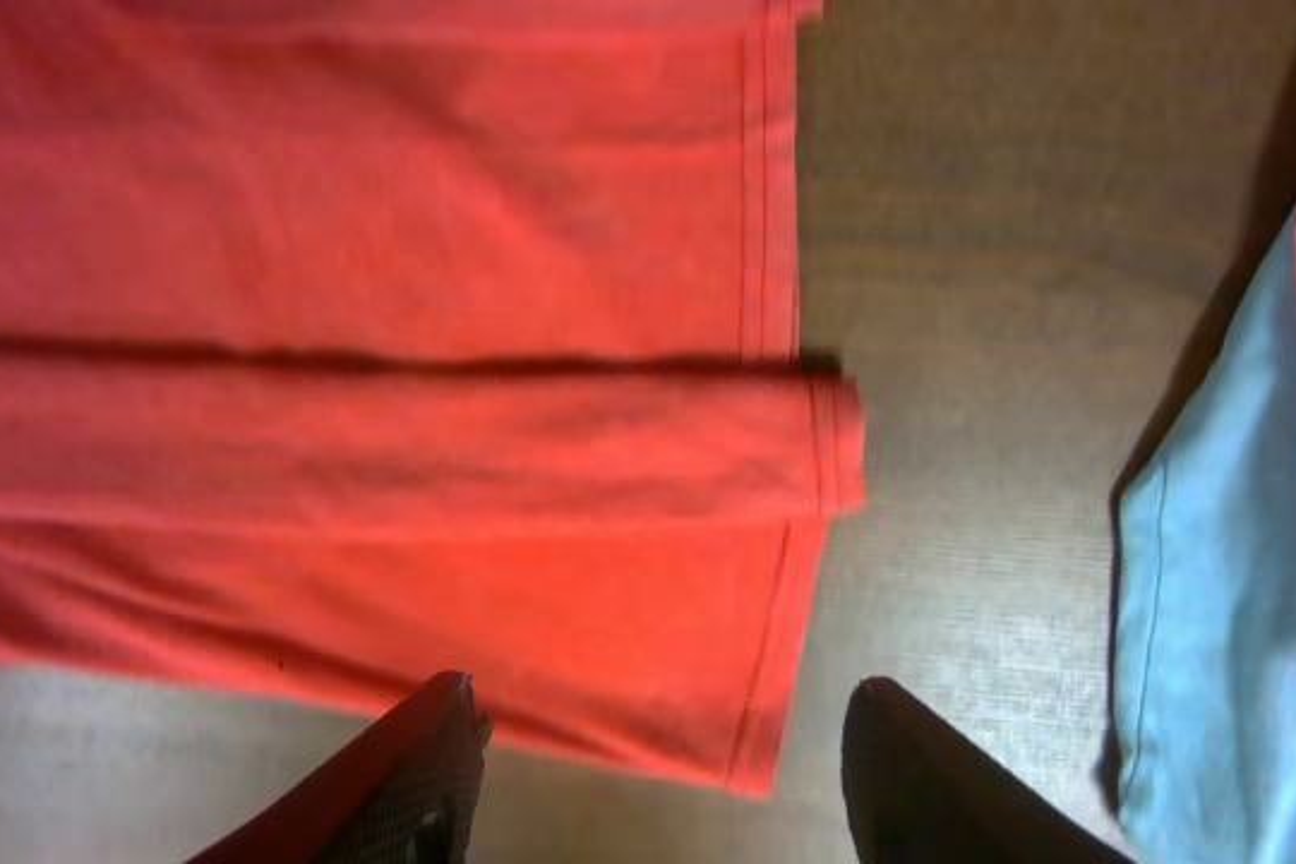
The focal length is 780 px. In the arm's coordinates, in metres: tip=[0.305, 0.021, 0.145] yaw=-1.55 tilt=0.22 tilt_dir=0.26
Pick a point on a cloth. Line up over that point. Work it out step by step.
Cloth: pixel (1246, 790)
Spot straight below the gripper: (688, 434)
Error right in the picture: about 0.178 m
Error up in the picture: about -0.107 m
Picture right, in the arm's axes = (cos(yaw), sin(yaw)) = (cos(-1.55), sin(-1.55)) = (0.021, -1.000)
Picture up, in the arm's axes = (-sin(yaw), cos(yaw)) = (1.000, 0.021)
Move = error right * picture right + error up * picture up = 0.178 * (0.021, -1.000) + (-0.107) * (1.000, 0.021) = (-0.103, -0.180) m
Goal = tip + move = (0.305, 0.021) + (-0.103, -0.180) = (0.202, -0.159) m
Length of the move = sqrt((-0.103)^2 + (-0.180)^2) = 0.207 m
Lined up to begin with (within 0.02 m)? 0.207 >= 0.02, so no
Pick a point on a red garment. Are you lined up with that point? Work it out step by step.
Red garment: pixel (361, 423)
Spot straight below the gripper: (688, 434)
Error right in the picture: about -0.106 m
Error up in the picture: about 0.001 m
Picture right, in the arm's axes = (cos(yaw), sin(yaw)) = (cos(-1.55), sin(-1.55)) = (0.021, -1.000)
Picture up, in the arm's axes = (-sin(yaw), cos(yaw)) = (1.000, 0.021)
Move = error right * picture right + error up * picture up = -0.106 * (0.021, -1.000) + 0.001 * (1.000, 0.021) = (-0.001, 0.106) m
Goal = tip + move = (0.305, 0.021) + (-0.001, 0.106) = (0.304, 0.127) m
Length of the move = sqrt((-0.001)^2 + 0.106^2) = 0.106 m
Lined up (within 0.02 m)? 0.106 >= 0.02, so no
